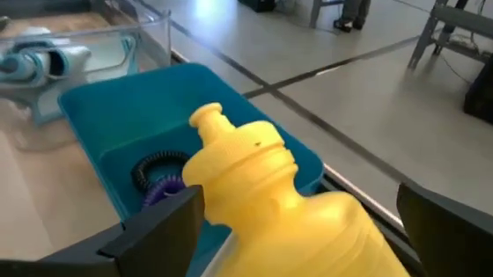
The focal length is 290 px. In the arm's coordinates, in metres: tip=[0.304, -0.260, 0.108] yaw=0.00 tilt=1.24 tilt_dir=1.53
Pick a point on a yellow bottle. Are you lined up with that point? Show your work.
Yellow bottle: pixel (312, 262)
Where the gripper would land if lowered straight down: (307, 202)
Gap right in the picture ≈ 0.001 m
Gap up in the picture ≈ -0.023 m
Picture right, in the arm's axes = (cos(yaw), sin(yaw)) = (cos(0.00), sin(0.00)) = (1.000, 0.000)
Picture up, in the arm's axes = (-sin(yaw), cos(yaw)) = (0.000, 1.000)
Move = gap right × picture right + gap up × picture up = 0.001 × (1.000, 0.000) + (-0.023) × (0.000, 1.000) = (0.001, -0.023) m
New position = tip + move = (0.304, -0.260) + (0.001, -0.023) = (0.305, -0.283) m
Length of the move = √(0.001² + (-0.023)²) = 0.023 m
Lined up (within 0.02 m)? 0.023 ≥ 0.02, so no
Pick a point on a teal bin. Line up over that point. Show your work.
Teal bin: pixel (128, 112)
Where the gripper would land if lowered straight down: (307, 202)
Gap right in the picture ≈ -0.151 m
Gap up in the picture ≈ 0.164 m
Picture right, in the arm's axes = (cos(yaw), sin(yaw)) = (cos(0.00), sin(0.00)) = (1.000, 0.000)
Picture up, in the arm's axes = (-sin(yaw), cos(yaw)) = (0.000, 1.000)
Move = gap right × picture right + gap up × picture up = -0.151 × (1.000, 0.000) + 0.164 × (0.000, 1.000) = (-0.151, 0.164) m
New position = tip + move = (0.304, -0.260) + (-0.151, 0.164) = (0.153, -0.096) m
Length of the move = √((-0.151)² + 0.164²) = 0.223 m
Lined up to begin with (within 0.02 m)? 0.223 ≥ 0.02, so no
